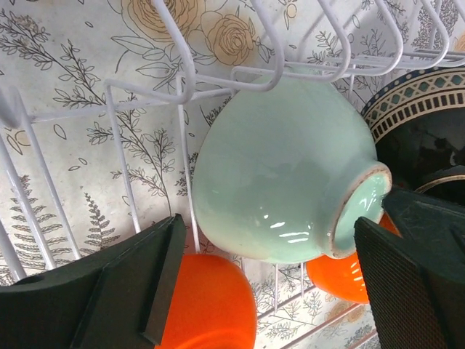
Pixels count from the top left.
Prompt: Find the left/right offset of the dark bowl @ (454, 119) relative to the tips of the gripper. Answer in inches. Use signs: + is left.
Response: -3.9

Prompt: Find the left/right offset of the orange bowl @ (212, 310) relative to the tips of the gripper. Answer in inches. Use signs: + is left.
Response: +1.2

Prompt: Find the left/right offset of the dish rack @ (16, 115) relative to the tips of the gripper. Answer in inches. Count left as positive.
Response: +4.4

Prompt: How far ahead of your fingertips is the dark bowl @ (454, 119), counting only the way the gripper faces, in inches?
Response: 1.8

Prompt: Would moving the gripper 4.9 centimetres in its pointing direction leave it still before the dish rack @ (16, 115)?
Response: No

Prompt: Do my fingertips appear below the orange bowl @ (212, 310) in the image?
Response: No

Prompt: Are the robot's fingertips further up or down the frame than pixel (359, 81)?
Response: Down

